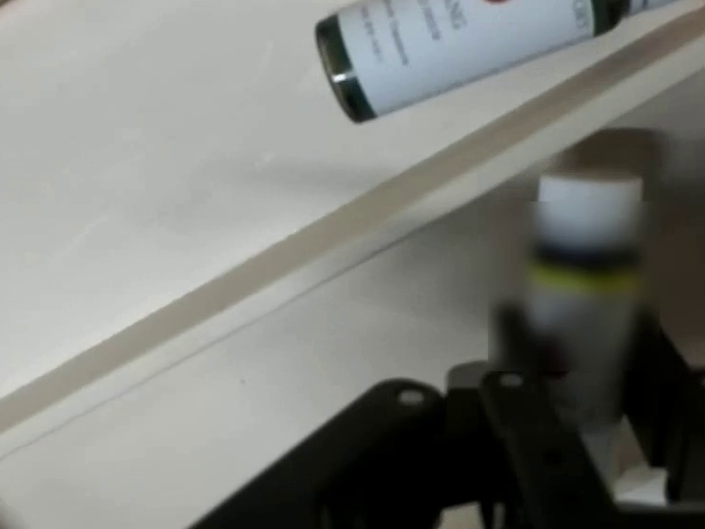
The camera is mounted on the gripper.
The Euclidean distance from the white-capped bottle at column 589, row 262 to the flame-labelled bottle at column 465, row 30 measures 5 cm.
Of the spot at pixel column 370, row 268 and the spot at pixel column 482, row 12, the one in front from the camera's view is the spot at pixel column 482, row 12.
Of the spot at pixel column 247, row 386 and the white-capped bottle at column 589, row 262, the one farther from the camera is the spot at pixel column 247, row 386.
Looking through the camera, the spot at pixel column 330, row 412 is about 19 cm away.
